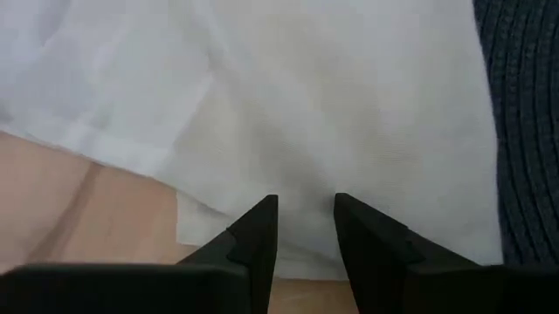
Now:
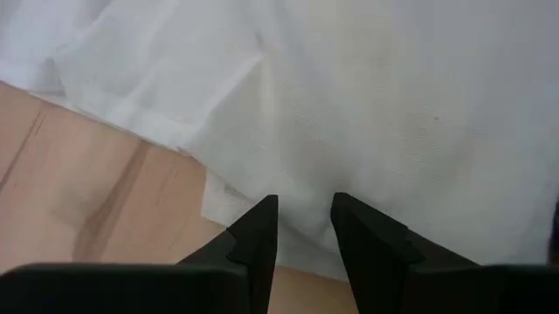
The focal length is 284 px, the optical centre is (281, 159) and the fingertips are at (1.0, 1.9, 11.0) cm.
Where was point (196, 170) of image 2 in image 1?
[158, 192]
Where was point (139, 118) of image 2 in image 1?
[93, 142]
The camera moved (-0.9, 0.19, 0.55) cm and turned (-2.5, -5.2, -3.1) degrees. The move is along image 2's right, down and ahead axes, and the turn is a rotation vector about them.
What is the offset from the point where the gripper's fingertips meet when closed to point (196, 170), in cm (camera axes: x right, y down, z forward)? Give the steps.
Same point in image 1: (158, 192)
Lens distortion: small
Without the rotation = (158, 192) rotated by (2.5, 5.2, 3.1) degrees = (187, 173)
Shift in x = 187 - 196 = -9 px, too small to triangulate
Estimated depth ≈ 13.4 cm
Right of the camera = (x - centre x) × depth / focal length = (196 - 281) × 13.4 / 284 = -4.0 cm
Down from the camera = (y - centre y) × depth / focal length = (170 - 159) × 13.4 / 284 = 0.5 cm
From the fingertips = (right, down, depth) - fingertips = (-4.0, 0.5, 13.4) - (1.0, 1.9, 11.0) = (-5.0, -1.4, 2.4) cm
Is that point where the fingertips would close? no
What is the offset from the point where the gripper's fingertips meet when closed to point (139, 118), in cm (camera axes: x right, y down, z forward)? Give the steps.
Same point in image 1: (93, 142)
Lens distortion: small, but the shift is too small to rely on once the turn is undone
Estimated depth ≈ 15.0 cm
Right of the camera = (x - centre x) × depth / focal length = (139 - 281) × 15.0 / 284 = -7.5 cm
Down from the camera = (y - centre y) × depth / focal length = (118 - 159) × 15.0 / 284 = -2.2 cm
From the fingertips = (right, down, depth) - fingertips = (-7.5, -2.2, 15.0) - (1.0, 1.9, 11.0) = (-8.5, -4.1, 4.0) cm
Is that point where the fingertips would close? no
